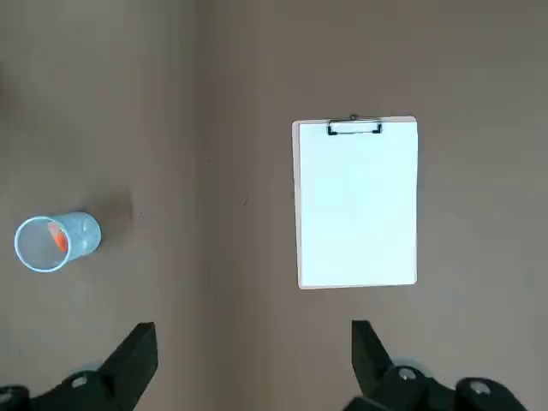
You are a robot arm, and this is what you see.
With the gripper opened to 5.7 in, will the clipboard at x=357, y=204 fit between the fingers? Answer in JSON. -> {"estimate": false}
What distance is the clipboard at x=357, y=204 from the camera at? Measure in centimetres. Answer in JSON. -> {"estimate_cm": 60.4}
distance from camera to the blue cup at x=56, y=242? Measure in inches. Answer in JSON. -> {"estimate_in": 22.7}
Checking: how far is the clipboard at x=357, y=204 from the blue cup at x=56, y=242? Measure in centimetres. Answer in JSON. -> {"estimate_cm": 53.9}
